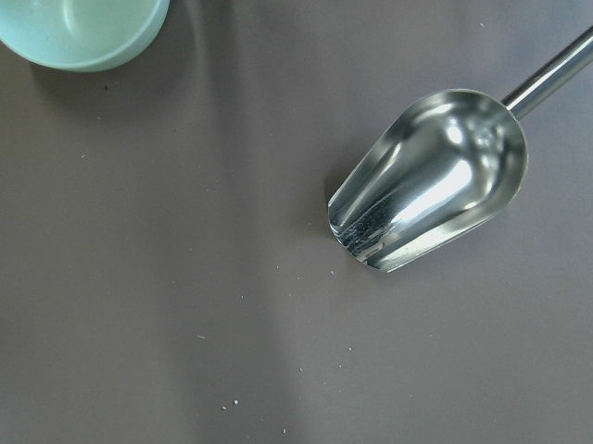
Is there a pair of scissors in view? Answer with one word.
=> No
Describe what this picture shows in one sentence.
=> A shiny metal scoop lies on a plain grey-brown surface scattered with a few small pale specks, with part of a pale green bowl-like container in the top left corner.
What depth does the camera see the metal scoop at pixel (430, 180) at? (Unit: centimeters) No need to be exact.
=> That's 31 centimetres.
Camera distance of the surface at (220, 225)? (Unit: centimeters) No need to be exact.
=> Its depth is about 34 centimetres.
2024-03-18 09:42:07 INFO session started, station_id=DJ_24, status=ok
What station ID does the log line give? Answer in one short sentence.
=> The station ID is DJ_24.
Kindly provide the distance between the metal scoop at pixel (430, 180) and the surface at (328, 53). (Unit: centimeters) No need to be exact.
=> Roughly 13 centimetres in a straight line.
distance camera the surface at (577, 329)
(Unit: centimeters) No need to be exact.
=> Estimated at 33 centimetres.
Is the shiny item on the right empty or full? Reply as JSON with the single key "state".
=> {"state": "empty"}
